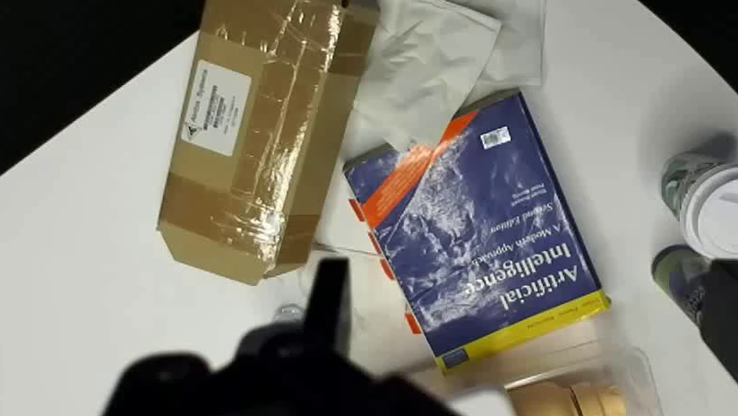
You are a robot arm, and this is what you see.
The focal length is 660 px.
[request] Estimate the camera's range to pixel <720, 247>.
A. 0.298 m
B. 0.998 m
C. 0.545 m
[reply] C
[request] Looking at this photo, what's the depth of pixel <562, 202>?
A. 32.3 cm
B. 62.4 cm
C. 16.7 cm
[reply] B
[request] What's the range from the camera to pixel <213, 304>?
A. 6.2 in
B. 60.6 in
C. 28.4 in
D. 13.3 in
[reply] C
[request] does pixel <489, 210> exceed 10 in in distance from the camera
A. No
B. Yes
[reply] B
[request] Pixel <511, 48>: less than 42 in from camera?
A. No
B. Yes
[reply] B
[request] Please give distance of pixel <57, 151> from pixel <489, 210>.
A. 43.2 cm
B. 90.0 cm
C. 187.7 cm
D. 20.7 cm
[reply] A
